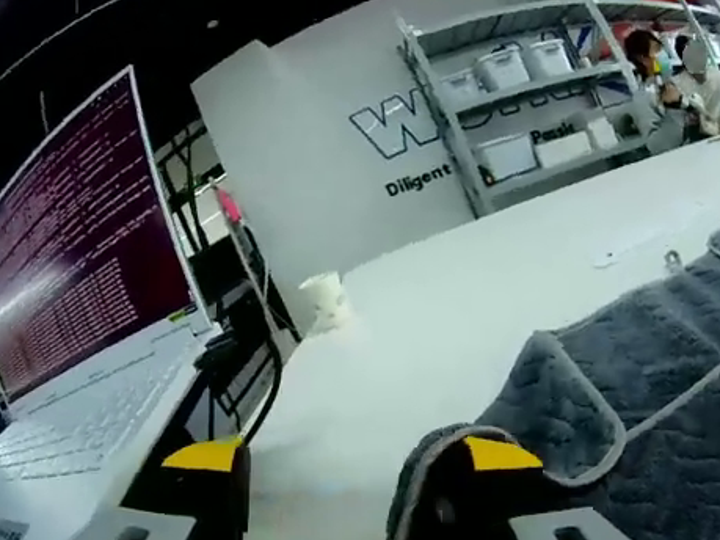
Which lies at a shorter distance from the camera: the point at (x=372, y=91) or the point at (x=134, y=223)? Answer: point at (x=134, y=223)
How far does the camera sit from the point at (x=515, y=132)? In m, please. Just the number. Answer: 2.308
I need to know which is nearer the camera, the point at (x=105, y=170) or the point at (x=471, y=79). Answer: point at (x=105, y=170)
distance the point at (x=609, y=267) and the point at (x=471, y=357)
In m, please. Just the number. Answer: 0.216
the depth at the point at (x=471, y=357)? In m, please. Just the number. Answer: 0.300
